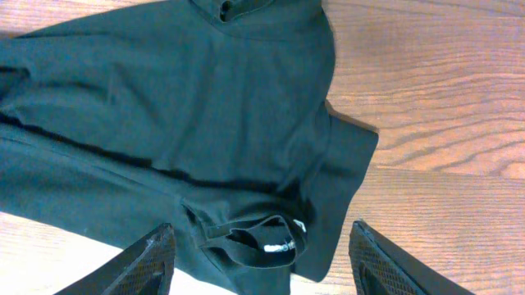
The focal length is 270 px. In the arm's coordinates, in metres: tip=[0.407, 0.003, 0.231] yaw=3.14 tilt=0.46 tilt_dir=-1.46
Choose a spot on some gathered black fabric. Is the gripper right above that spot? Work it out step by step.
Gathered black fabric: pixel (168, 126)
Spot straight below the gripper: (272, 180)
Gap right in the image: about -0.133 m
Gap up in the image: about 0.068 m
Image right, in the arm's axes = (cos(yaw), sin(yaw)) = (cos(3.14), sin(3.14)) = (-1.000, 0.002)
Image up, in the arm's axes = (-sin(yaw), cos(yaw)) = (-0.002, -1.000)
Move = gap right * image right + gap up * image up = -0.133 * (-1.000, 0.002) + 0.068 * (-0.002, -1.000) = (0.133, -0.068) m
New position = tip + move = (0.407, 0.003) + (0.133, -0.068) = (0.540, -0.065) m
Length of the move = sqrt(0.133^2 + (-0.068)^2) = 0.149 m
Lined up (within 0.02 m)? 0.149 >= 0.02, so no
